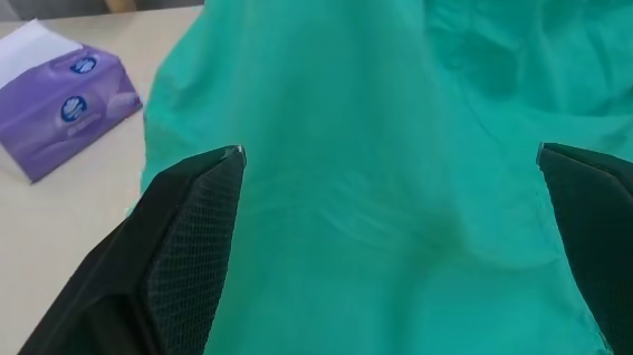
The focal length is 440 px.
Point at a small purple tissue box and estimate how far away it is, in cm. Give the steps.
Location: (68, 101)
Edges: (29, 69), (83, 147)
Span in the image = √((83 - 29)² + (147 - 69)²) = 95 px
Real span ≈ 8.1 cm
Depth = focal length × real span / span in the image = 440 × 8.1 / 95 = 37.5 cm
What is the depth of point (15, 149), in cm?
35.2
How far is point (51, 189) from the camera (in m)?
0.36
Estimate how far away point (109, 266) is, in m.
0.06
